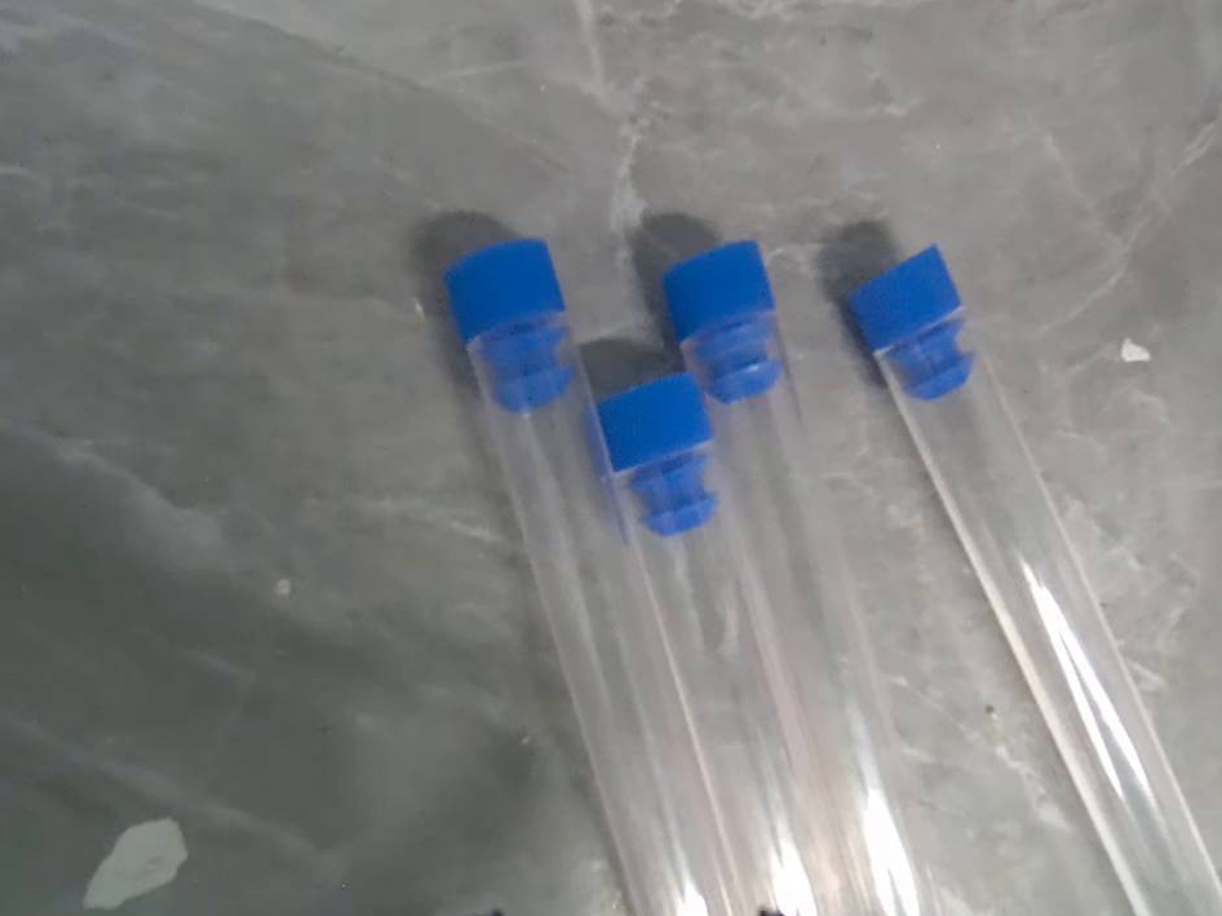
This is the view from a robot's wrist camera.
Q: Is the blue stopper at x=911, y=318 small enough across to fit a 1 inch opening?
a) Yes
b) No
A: a)
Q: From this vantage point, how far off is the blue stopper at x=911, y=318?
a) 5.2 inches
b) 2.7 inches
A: a)
